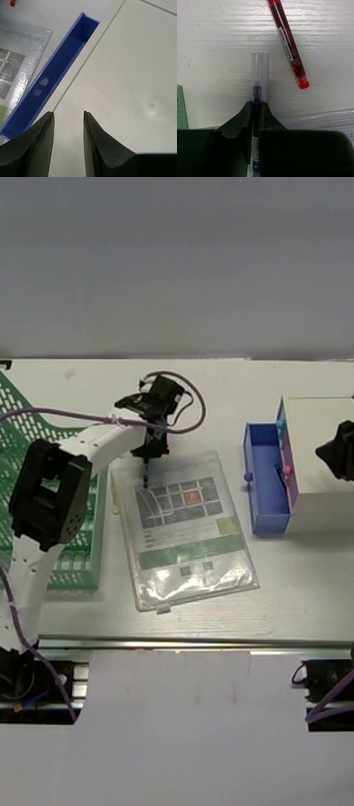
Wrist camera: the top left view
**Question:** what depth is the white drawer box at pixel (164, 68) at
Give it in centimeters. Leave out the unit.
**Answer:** 21.6

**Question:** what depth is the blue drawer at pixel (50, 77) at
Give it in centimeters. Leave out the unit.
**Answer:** 33.9

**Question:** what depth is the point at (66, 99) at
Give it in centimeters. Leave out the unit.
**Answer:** 20.8

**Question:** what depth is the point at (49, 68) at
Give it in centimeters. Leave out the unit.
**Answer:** 32.4

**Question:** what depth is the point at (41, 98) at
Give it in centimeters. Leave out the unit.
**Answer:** 34.7

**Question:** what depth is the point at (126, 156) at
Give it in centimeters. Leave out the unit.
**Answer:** 7.5

